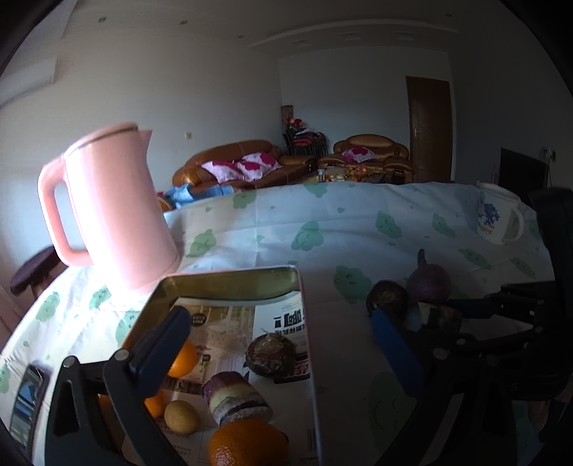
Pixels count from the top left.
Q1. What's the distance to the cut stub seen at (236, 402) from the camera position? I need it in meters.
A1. roughly 0.104 metres

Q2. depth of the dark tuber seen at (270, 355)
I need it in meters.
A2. roughly 0.146 metres

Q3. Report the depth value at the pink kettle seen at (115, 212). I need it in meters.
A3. roughly 0.215 metres

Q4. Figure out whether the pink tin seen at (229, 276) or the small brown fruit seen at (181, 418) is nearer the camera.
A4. the small brown fruit

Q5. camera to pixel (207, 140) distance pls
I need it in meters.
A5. roughly 2.719 metres

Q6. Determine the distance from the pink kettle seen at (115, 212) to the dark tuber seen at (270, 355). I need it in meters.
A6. roughly 0.244 metres

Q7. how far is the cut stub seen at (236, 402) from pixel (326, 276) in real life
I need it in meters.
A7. roughly 0.186 metres

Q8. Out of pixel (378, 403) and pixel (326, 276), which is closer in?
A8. pixel (378, 403)

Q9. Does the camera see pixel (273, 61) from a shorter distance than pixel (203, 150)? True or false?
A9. false

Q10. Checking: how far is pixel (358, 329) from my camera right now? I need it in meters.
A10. roughly 0.185 metres

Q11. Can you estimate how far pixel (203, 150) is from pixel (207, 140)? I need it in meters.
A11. roughly 0.178 metres

